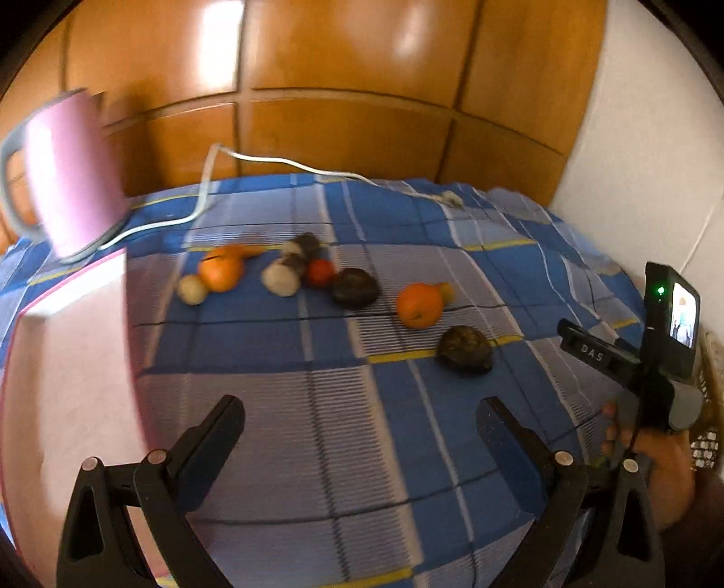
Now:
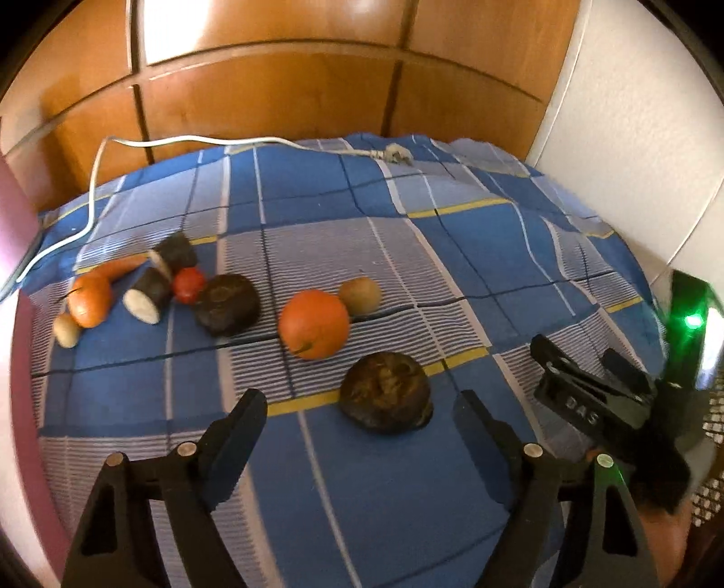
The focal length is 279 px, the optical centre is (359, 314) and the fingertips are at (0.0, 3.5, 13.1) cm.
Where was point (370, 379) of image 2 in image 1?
[459, 337]
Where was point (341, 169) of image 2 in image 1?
[413, 208]
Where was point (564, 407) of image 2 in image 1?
[580, 351]
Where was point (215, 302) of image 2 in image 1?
[351, 284]
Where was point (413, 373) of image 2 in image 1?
[483, 337]
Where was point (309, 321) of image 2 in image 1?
[421, 301]
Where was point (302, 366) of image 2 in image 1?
[407, 333]
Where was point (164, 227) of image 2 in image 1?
[275, 229]
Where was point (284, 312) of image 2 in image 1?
[400, 295]
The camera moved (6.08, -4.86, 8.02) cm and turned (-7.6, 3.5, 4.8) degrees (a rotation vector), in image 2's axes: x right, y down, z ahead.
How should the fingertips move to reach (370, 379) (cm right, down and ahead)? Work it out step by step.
In image 1: (459, 337)
Lens distortion: small
Corrected for the turn = (459, 337) rotated by (7.6, -3.5, -4.8) degrees = (440, 292)
Parallax in y = 292 - 379 = -87 px
Pixels from centre = 292 - 314 = -22 px
Depth = (focal length * move down - pixels from centre * move ahead) / parallax = (279 * (-4.86) - (-22) * 8.02) / (-87) = (-1355.94 - (-176.44)) / (-87) = -1179.5 / (-87) = 13.6 cm
Right of the camera = (x - centre x) * depth / focal length = (370 - 359) * 13.6 / 279 = 0.5 cm
Down from the camera = (y - centre y) * depth / focal length = (379 - 314) * 13.6 / 279 = 3.2 cm
From the fingertips = (right, down, depth) - fingertips = (0.5, 3.2, 13.6) - (0.0, 3.5, 13.1) = (0.5, -0.3, 0.5) cm
If I closed now, would that point be between the fingertips? maybe
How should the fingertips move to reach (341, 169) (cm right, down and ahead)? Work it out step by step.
In image 1: (413, 208)
Lens distortion: too large to triangulate
Depth by eye ≈ 26.9 cm
Right of the camera ≈ -1.9 cm
Down from the camera ≈ -15.6 cm
From the fingertips = (right, down, depth) - fingertips = (-1.9, -15.6, 26.9) - (0.0, 3.5, 13.1) = (-1.9, -19.1, 13.8) cm
If I closed now, would that point be between the fingertips? no
